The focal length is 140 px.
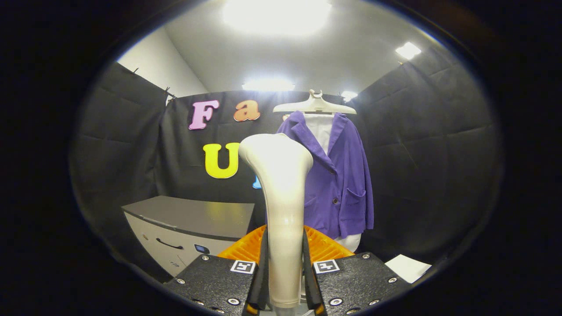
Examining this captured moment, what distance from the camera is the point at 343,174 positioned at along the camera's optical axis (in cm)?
51.3

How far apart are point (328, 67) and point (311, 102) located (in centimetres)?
234.7

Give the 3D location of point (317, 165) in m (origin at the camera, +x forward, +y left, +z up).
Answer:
(0.520, -0.116, -0.009)

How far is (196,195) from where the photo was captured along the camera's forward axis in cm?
93.2

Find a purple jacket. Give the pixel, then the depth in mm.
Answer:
[340, 180], 508 mm

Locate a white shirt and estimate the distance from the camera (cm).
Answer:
(321,129), 55.9 cm

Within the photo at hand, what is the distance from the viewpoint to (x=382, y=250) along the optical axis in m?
0.66

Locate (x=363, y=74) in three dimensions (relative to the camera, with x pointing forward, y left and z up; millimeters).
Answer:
(2051, -1597, 2089)

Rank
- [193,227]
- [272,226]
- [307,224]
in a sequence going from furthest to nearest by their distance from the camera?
[307,224], [193,227], [272,226]

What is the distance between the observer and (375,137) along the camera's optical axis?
3.032 ft

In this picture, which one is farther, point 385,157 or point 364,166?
point 385,157

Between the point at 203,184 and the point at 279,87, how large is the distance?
116.60 inches

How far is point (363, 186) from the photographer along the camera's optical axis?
513 mm

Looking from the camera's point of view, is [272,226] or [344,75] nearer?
[272,226]

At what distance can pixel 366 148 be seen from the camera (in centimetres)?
102.6

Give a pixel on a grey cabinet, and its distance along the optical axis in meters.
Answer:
(189,232), 0.266 meters

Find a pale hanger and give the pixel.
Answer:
(314, 105)

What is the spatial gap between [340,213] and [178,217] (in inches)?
22.16

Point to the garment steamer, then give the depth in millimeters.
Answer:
(281, 197), 130 millimeters

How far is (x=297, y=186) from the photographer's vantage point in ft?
0.45

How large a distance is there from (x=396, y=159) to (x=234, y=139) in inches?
46.58

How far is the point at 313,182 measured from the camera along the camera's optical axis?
20.23 inches
